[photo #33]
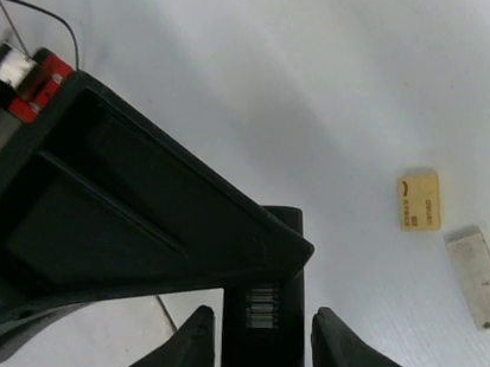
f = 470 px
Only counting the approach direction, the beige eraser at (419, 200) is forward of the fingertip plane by 12 cm.
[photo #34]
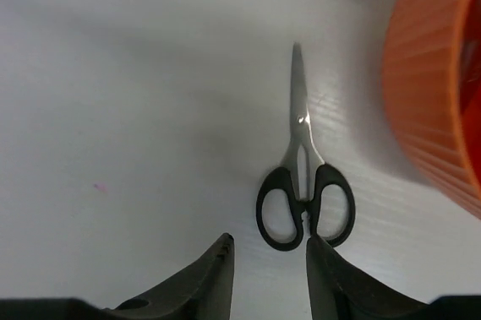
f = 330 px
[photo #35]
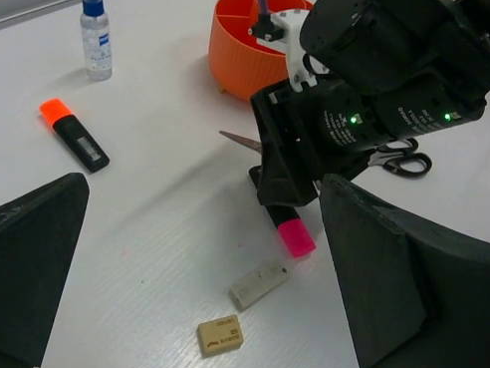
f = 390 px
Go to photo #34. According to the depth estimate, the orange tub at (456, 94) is 10 cm from the camera.
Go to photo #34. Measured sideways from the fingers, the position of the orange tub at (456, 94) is 6 cm right.
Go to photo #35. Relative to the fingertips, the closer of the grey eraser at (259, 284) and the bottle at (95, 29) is the grey eraser.
